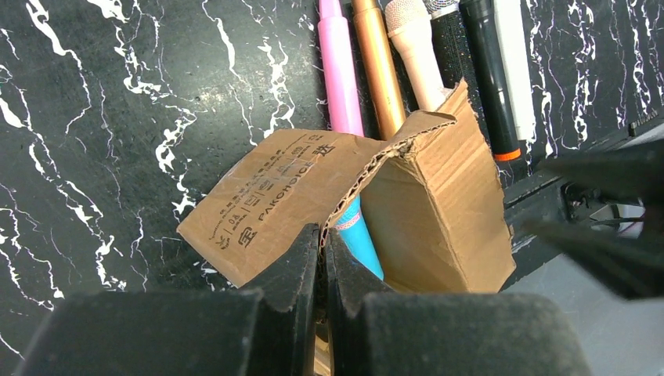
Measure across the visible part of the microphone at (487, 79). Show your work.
True span: about 3.4 cm
Edges: (477, 81), (505, 76)
Span in the image = sqrt((505 - 477)^2 + (81 - 76)^2) = 28 px
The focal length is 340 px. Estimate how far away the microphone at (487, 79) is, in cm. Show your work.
Depth = focal length * true span / span in the image = 340 * 3.4 / 28 = 41.3 cm
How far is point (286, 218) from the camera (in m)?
0.175
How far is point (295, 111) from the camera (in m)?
0.374
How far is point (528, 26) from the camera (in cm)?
47.3
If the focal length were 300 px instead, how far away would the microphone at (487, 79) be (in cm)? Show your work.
Depth = focal length * true span / span in the image = 300 * 3.4 / 28 = 36.4 cm
